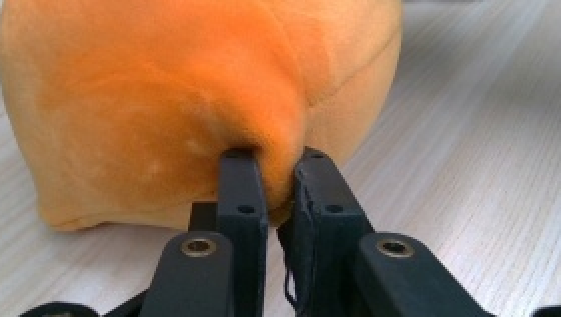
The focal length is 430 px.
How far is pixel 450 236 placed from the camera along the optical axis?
17.9cm

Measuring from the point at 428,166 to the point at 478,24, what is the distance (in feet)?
0.422

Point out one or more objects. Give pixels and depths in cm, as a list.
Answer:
- orange plush ball (200, 70): 8.8 cm

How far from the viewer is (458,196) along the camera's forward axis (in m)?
0.192

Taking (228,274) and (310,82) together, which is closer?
(228,274)

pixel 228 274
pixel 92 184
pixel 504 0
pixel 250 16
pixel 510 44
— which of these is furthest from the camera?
pixel 504 0

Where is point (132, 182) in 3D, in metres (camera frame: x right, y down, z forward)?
(-0.038, 0.006, 0.108)

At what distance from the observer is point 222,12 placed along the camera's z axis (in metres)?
0.086

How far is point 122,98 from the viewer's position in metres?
0.093

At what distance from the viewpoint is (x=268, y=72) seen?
0.298 ft

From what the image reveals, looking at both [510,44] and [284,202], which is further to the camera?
[510,44]

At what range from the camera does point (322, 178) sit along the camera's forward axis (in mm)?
92

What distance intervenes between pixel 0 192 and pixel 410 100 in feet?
0.641

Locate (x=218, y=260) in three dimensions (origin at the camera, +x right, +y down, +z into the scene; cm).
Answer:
(-1.0, 1.6, 6.7)

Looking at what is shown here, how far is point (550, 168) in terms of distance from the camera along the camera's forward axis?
20.8 cm

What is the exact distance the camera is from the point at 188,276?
0.209ft

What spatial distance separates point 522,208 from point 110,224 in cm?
16.9

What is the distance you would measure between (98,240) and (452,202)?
14.4cm
